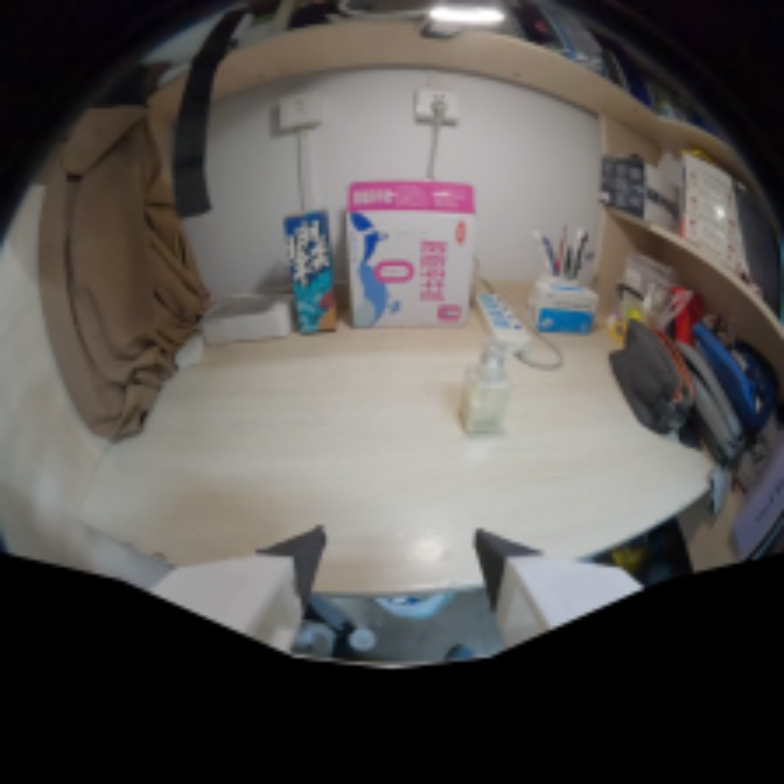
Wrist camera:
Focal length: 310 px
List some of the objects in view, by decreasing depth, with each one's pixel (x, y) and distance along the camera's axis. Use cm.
white power strip: [498, 320], 54.0 cm
white box: [257, 316], 53.7 cm
white box: [558, 306], 53.0 cm
white box: [411, 243], 47.6 cm
clear pump bottle: [484, 390], 32.7 cm

